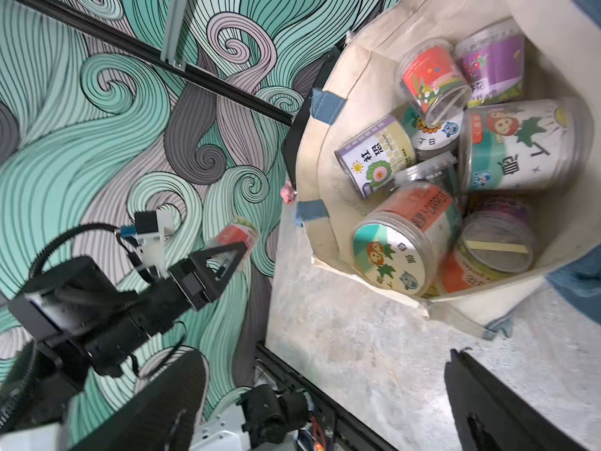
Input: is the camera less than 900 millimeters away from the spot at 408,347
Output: Yes
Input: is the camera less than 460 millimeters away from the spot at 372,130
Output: Yes
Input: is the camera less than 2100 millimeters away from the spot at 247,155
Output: Yes
